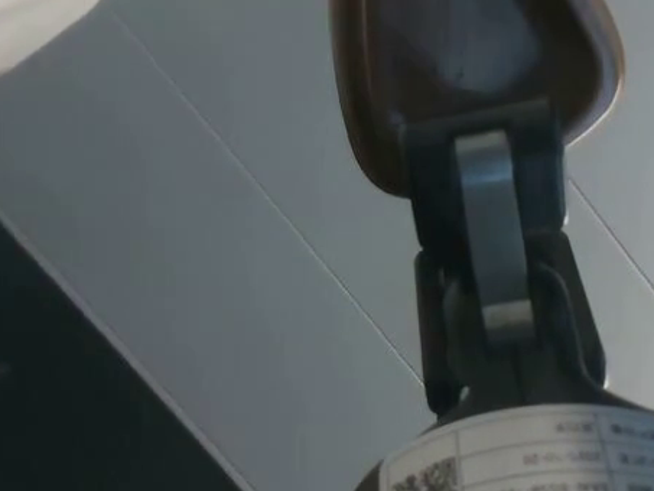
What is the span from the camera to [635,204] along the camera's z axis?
4.570 ft

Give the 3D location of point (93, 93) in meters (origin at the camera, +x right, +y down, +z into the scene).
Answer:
(-0.384, -0.250, 1.482)

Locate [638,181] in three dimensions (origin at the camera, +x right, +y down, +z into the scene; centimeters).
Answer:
(49.3, -10.2, 138.1)

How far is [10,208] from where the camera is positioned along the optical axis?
5.188 ft

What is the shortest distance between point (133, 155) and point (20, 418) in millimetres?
525

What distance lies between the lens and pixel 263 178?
58.73 inches

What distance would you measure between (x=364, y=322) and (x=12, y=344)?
626 millimetres

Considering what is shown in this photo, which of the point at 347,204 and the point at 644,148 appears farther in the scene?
the point at 347,204

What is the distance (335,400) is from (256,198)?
0.408 m

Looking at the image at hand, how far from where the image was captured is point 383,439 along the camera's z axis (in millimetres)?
1629

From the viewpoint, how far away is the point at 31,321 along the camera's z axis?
158.6 cm

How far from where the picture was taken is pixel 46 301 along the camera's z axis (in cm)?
158.2

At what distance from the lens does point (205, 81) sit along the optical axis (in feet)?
4.754

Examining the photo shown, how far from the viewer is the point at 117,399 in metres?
1.621

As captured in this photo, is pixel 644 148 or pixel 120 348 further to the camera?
pixel 120 348

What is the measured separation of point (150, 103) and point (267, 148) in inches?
8.03

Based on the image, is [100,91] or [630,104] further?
[100,91]

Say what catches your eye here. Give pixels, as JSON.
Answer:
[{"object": "cup", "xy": [469, 33]}]
